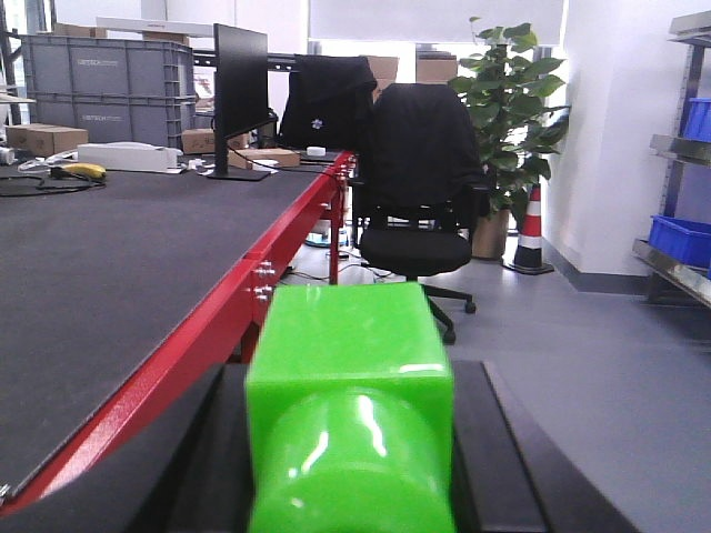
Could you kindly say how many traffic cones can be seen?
One traffic cone
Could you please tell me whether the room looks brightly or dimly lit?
The room looks brightly lit.
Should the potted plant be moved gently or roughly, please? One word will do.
Gently
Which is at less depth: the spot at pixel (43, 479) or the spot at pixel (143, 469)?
The spot at pixel (143, 469)
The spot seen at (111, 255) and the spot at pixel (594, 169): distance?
103.6 inches
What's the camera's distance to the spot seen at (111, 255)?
40.1 inches
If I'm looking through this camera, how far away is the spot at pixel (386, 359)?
3.5 inches
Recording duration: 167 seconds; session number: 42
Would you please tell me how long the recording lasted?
The recording lasted 167 seconds.
